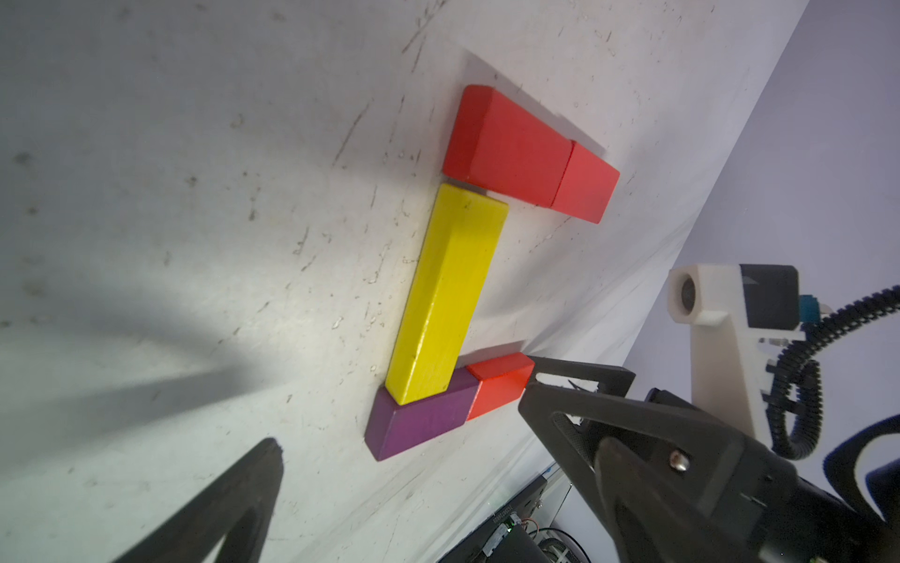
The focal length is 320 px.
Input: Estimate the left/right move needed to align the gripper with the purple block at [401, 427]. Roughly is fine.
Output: left 0.02 m
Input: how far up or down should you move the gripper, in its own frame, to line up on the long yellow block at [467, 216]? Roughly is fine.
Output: up 0.05 m
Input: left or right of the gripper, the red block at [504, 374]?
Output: right
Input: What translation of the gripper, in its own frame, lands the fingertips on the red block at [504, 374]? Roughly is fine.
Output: right 0.04 m / down 0.05 m / forward 0.08 m
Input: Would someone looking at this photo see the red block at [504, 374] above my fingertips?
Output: yes
